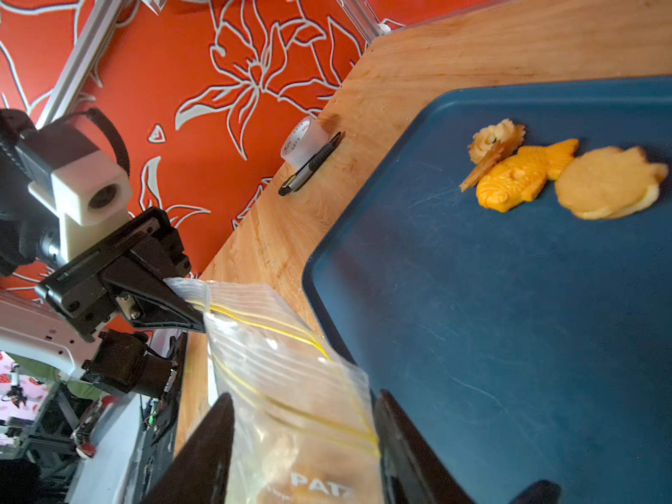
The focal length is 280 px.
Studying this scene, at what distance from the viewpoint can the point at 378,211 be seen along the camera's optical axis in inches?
12.97

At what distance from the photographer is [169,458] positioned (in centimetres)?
39.8

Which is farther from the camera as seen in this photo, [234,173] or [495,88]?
[234,173]

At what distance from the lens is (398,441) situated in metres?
0.079

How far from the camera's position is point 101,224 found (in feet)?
0.599

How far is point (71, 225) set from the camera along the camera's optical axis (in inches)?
6.39

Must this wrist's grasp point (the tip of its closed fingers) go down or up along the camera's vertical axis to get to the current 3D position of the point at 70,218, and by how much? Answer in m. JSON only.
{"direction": "up", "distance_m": 0.068}

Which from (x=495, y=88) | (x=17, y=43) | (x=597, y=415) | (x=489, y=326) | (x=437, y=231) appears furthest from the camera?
(x=17, y=43)

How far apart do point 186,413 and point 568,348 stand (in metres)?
0.483

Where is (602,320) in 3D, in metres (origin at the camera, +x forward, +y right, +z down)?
(0.161, 0.135, 0.032)

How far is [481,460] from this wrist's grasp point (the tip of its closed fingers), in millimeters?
126

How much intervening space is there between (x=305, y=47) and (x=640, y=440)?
28.68 inches

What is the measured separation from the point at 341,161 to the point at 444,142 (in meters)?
0.195

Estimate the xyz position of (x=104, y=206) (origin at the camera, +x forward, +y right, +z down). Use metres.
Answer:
(0.159, -0.143, -0.027)

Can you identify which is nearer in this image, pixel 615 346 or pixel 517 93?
pixel 615 346

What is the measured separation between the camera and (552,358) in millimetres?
167

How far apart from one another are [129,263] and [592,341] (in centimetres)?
28.7

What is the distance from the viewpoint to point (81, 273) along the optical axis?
179mm

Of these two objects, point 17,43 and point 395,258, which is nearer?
point 395,258

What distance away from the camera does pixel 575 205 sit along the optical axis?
18.0cm

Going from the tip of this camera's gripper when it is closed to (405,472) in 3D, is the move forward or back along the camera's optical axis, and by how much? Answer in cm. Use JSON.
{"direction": "back", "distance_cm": 2.0}

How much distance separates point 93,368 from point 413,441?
20.77 inches

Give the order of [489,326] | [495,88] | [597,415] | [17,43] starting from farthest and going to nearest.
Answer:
[17,43]
[495,88]
[489,326]
[597,415]

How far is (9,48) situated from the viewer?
44.2 cm

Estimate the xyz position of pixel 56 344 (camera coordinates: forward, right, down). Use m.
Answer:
(0.380, -0.418, 0.129)

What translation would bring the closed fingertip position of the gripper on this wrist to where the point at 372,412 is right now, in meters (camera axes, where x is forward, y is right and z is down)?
(0.008, 0.023, 0.004)

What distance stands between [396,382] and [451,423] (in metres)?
0.044
